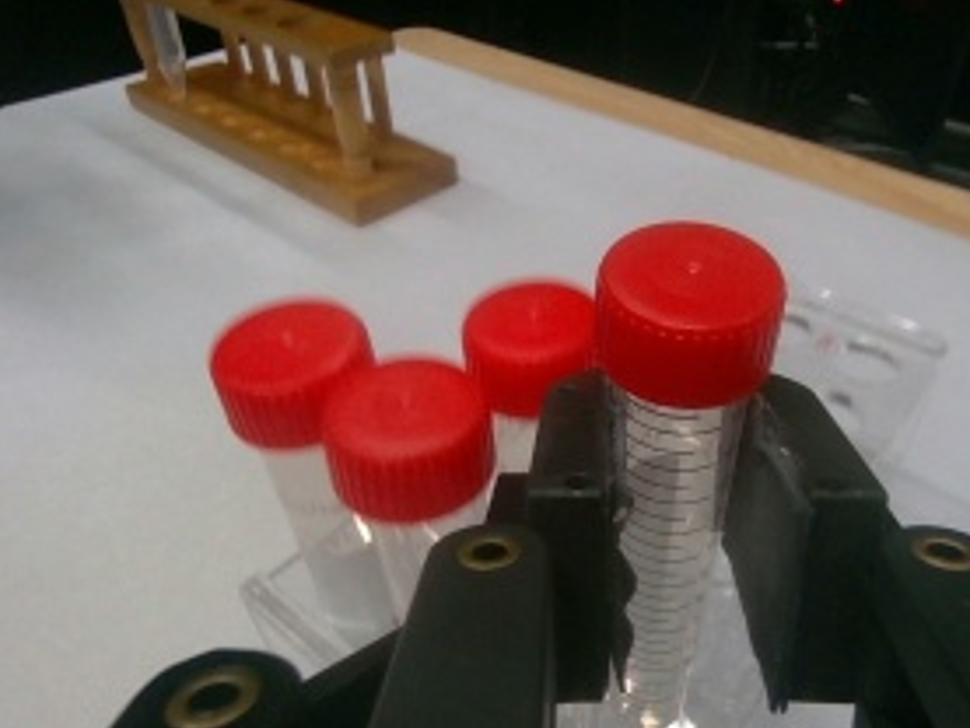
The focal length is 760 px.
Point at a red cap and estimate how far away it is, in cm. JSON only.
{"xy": [688, 309], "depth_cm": 6.8}
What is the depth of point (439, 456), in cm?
9.0
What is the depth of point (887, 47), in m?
1.805
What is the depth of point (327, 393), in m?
0.098
